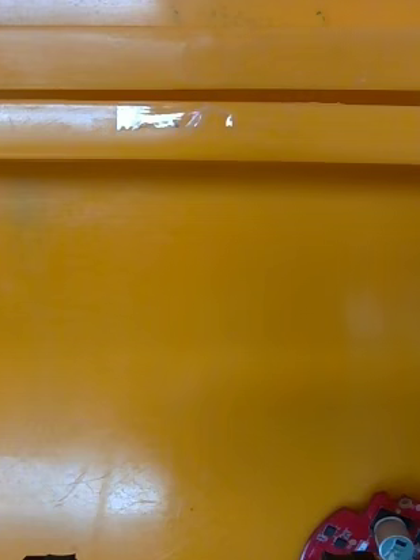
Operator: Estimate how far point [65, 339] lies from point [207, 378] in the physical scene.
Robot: 6.4 centimetres
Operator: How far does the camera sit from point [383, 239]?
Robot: 22.2 centimetres
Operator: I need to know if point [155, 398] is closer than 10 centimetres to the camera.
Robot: no
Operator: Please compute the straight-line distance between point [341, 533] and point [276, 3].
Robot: 23.7 centimetres
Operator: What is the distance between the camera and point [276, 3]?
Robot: 19.8 centimetres
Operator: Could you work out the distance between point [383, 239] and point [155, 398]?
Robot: 12.0 centimetres
